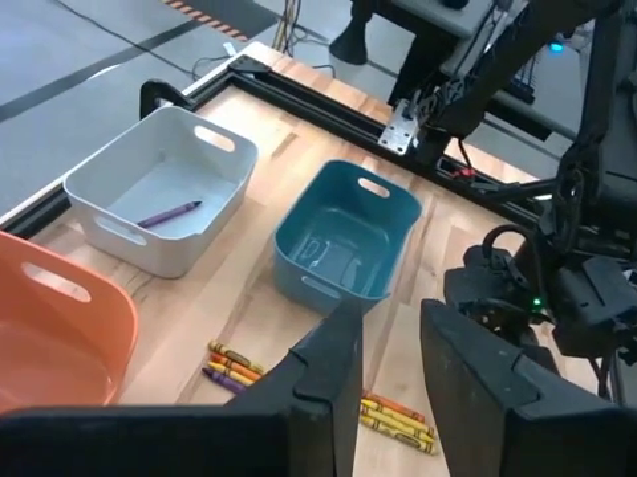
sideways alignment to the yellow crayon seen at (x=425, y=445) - Right by 6.3 centimeters.
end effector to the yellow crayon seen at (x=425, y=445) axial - 25.1 centimeters.
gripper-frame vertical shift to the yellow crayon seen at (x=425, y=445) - Down by 29.6 centimeters.
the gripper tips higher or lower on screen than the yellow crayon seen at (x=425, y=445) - Higher.
